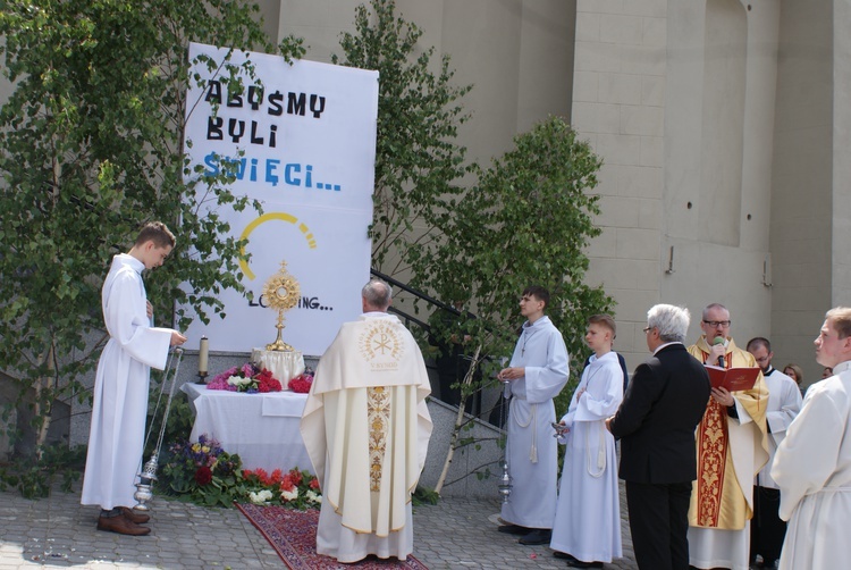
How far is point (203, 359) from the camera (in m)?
7.527
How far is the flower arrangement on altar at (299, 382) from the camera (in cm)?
764.8
